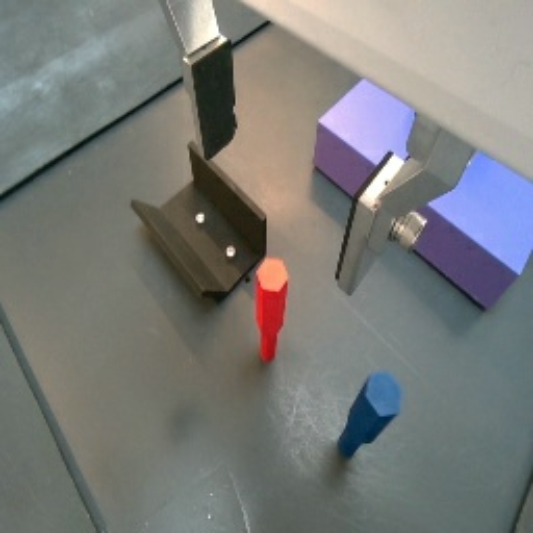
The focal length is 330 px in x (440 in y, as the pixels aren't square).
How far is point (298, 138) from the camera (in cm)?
44.6
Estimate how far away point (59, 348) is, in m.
0.313
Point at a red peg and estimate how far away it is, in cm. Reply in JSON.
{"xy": [271, 311], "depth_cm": 24.1}
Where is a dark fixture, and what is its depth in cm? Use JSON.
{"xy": [205, 236], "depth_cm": 36.4}
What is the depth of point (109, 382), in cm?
29.9
